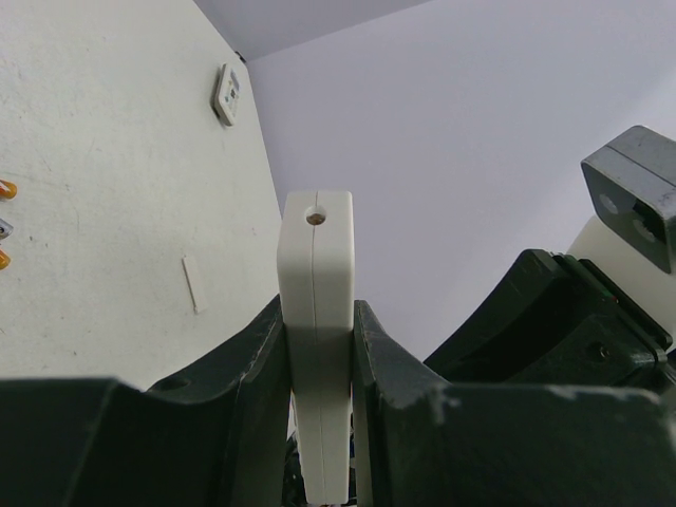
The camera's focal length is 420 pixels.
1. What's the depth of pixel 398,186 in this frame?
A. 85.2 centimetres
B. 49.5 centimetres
A. 85.2 centimetres
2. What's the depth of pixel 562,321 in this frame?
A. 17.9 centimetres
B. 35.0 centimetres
A. 17.9 centimetres
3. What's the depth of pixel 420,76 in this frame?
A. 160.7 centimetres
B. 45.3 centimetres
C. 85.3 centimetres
C. 85.3 centimetres
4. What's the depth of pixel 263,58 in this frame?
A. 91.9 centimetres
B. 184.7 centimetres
A. 91.9 centimetres
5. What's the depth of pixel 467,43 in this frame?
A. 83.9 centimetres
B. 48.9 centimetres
A. 83.9 centimetres
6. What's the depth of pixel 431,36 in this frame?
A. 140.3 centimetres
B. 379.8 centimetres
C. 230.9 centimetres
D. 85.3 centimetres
D. 85.3 centimetres
